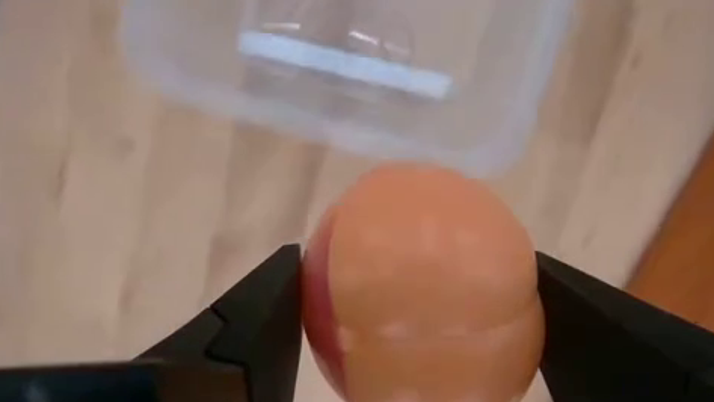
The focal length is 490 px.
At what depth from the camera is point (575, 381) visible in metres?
0.09

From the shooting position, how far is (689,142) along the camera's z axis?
0.807 feet

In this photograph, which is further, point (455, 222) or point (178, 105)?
point (178, 105)

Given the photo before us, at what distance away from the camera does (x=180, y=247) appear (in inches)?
11.04

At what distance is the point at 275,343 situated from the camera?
2.91 inches

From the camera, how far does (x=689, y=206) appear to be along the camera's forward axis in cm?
24.8

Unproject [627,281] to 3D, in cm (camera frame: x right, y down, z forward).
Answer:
(14.4, 4.3, 25.9)

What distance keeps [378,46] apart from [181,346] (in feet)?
0.71

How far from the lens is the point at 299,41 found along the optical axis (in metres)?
0.26

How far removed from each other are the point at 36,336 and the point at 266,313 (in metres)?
0.29

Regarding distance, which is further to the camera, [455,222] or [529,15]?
[529,15]

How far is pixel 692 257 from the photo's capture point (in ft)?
0.82

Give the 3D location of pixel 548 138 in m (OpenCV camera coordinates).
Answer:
(0.100, -0.033, 0.253)

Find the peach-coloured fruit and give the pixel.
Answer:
(423,301)

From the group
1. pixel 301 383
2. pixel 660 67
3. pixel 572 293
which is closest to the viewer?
pixel 572 293

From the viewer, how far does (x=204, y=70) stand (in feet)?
0.87

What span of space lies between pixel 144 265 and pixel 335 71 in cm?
15.6

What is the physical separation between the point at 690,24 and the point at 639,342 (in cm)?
23.7
